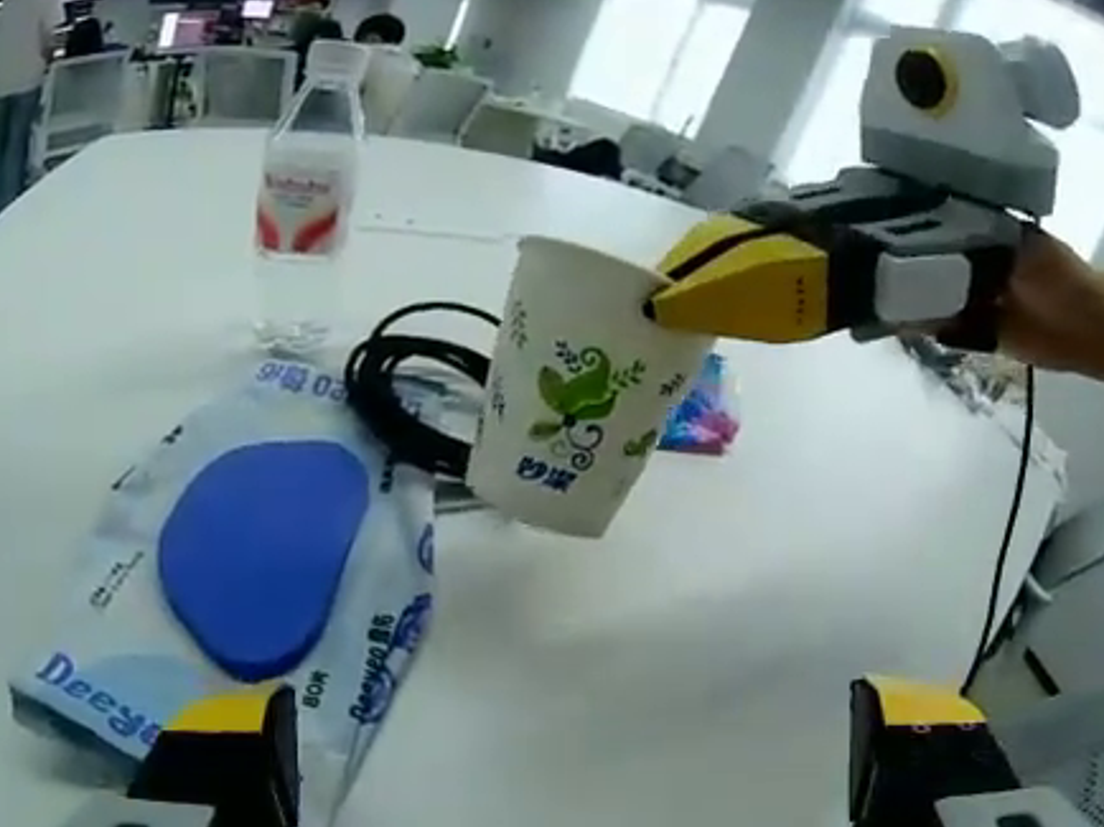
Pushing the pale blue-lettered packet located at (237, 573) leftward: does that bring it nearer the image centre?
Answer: No
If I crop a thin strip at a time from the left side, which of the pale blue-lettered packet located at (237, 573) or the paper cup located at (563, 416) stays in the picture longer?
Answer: The paper cup
